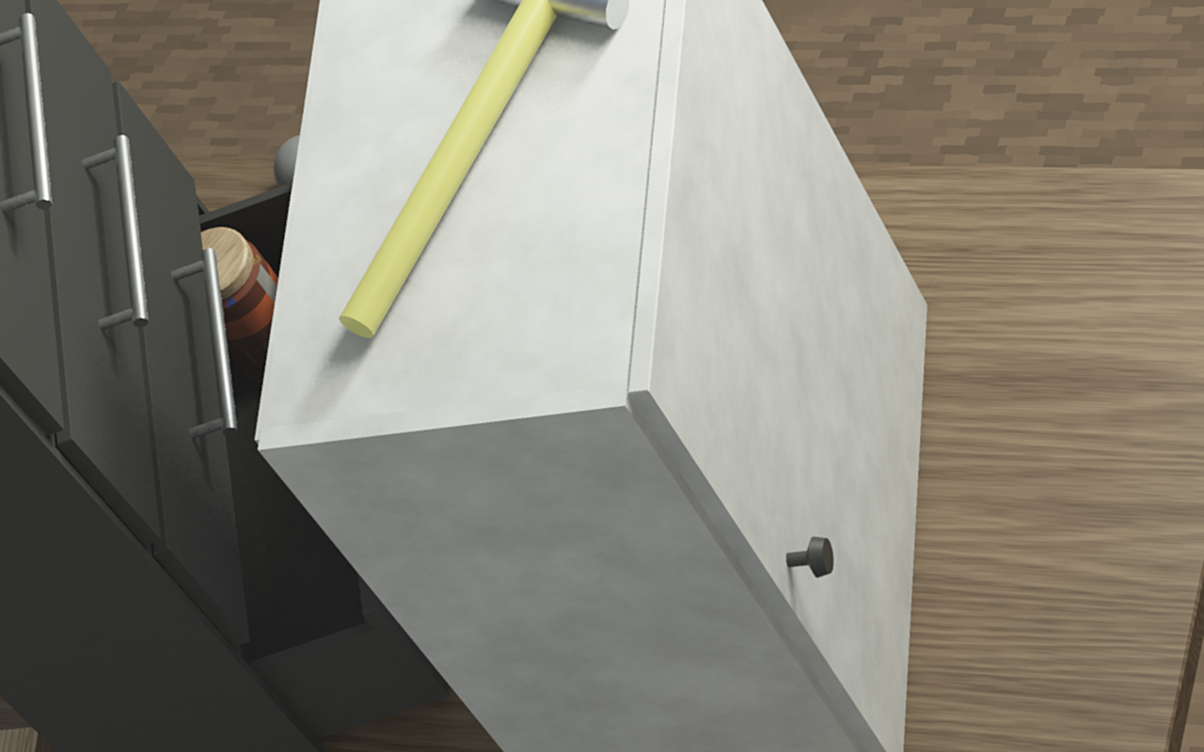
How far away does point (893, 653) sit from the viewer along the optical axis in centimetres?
304.2

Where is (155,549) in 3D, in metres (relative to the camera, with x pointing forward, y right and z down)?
(2.988, -0.312, 0.121)

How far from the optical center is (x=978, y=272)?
323.9 cm

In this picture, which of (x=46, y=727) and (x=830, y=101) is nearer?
(x=46, y=727)

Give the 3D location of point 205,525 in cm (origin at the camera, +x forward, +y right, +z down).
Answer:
(308.3, -28.6, 10.8)

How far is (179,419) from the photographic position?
3.107m

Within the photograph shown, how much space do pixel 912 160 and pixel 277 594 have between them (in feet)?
4.590

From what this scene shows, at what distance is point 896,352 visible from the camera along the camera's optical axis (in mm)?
3142

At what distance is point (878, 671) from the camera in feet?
9.850

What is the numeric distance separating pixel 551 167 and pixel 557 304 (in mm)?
107

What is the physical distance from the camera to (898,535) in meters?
3.091

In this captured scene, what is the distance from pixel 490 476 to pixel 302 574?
2.055 feet

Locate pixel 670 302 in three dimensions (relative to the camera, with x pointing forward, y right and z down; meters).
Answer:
(2.672, 0.043, -0.046)

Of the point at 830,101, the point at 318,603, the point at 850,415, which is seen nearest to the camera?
the point at 850,415

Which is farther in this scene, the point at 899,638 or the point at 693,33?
the point at 899,638

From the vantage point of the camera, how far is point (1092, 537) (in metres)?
3.080

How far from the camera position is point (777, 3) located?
4.689 metres

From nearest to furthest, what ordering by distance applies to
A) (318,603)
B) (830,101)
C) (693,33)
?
(693,33)
(318,603)
(830,101)

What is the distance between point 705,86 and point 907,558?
0.475m

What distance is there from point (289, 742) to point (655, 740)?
33.1cm

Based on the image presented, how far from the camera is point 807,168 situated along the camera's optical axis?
117.46 inches

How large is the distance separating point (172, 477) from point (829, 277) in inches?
19.22
